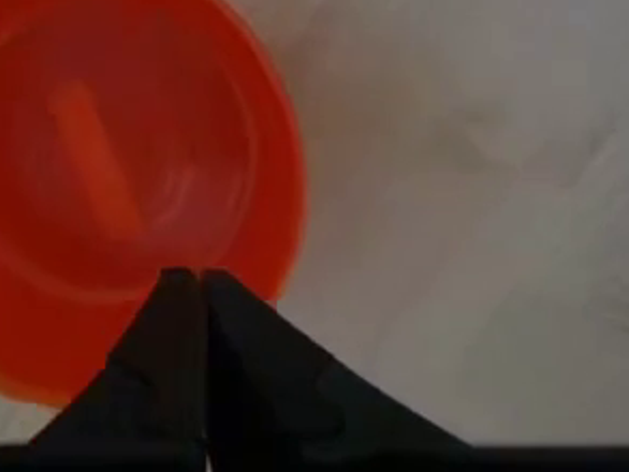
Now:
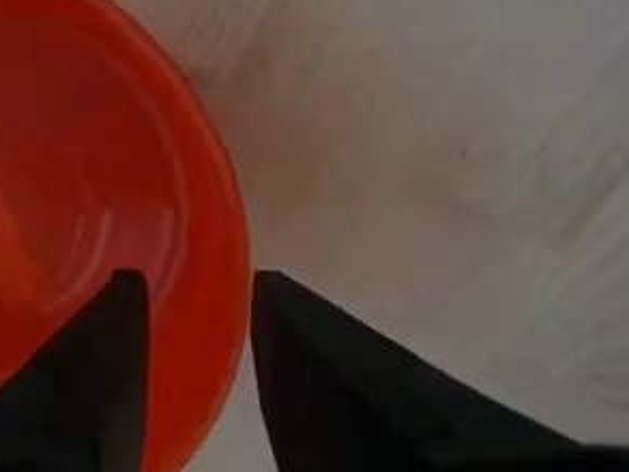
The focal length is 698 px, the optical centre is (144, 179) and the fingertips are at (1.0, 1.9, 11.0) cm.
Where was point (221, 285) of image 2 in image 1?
[284, 221]
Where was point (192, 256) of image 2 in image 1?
[258, 202]
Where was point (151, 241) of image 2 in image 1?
[225, 191]
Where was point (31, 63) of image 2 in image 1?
[140, 39]
